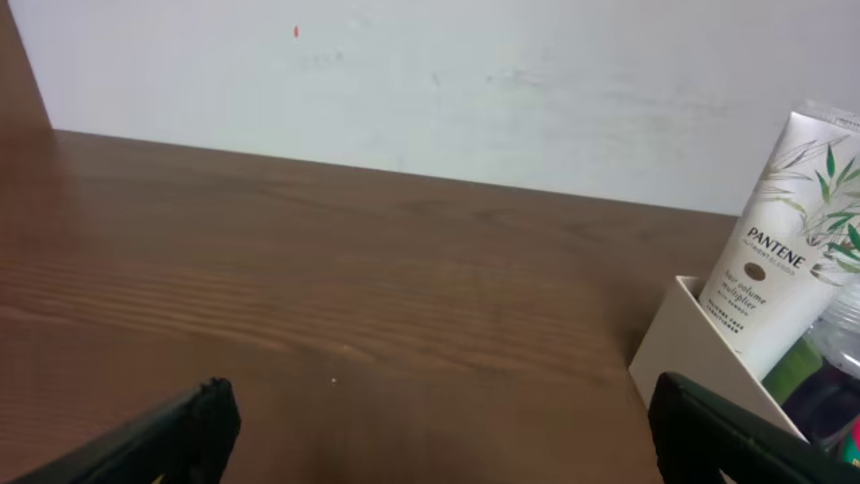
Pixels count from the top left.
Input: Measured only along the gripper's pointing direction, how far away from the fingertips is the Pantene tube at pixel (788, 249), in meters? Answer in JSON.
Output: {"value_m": 0.127}
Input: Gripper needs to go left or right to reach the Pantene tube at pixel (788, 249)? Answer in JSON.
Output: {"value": "right"}
